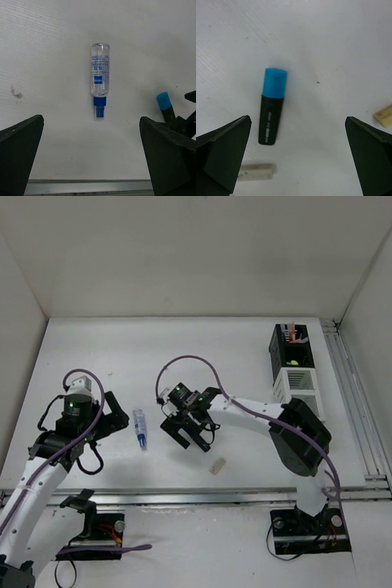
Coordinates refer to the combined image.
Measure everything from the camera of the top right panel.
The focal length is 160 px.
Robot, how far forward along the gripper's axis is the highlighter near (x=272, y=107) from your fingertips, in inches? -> 1.4
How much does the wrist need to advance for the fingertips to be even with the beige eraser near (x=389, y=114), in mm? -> 41
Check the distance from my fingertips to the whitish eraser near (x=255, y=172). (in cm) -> 13.8
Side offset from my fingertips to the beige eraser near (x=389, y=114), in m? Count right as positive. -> 0.123
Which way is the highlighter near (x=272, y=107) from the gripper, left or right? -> left
